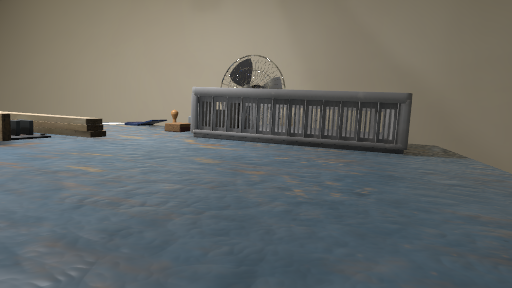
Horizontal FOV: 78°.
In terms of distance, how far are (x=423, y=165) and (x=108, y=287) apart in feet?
1.980

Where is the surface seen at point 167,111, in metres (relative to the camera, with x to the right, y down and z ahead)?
(-0.698, -0.256, 2.482)

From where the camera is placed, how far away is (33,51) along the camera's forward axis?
9.412 feet

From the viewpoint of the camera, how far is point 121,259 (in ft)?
0.581

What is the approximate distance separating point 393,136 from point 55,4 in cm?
311.1

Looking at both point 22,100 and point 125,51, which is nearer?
point 125,51

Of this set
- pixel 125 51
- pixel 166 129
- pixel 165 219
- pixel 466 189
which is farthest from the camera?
pixel 125 51

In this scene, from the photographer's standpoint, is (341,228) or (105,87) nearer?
(341,228)

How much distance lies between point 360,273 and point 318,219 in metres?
0.088

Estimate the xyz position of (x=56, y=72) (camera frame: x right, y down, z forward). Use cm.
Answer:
(-177.8, -63.7, 280.4)

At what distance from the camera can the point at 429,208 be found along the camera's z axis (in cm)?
31.2

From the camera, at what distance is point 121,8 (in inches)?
99.90

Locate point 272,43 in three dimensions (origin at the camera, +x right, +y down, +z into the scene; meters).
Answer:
(0.114, -0.696, 2.178)

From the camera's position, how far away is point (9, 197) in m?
0.278

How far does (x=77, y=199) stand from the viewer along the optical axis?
28.2 cm

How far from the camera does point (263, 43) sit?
7.210 ft

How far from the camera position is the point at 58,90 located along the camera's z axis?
110.79 inches

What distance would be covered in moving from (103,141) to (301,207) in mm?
590

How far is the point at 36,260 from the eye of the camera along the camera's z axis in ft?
0.561

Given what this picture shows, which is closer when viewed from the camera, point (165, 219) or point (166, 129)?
point (165, 219)

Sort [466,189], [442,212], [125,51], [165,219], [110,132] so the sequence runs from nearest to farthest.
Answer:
[165,219]
[442,212]
[466,189]
[110,132]
[125,51]

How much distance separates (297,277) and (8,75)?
376.1 centimetres

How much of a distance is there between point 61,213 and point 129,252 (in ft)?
0.319
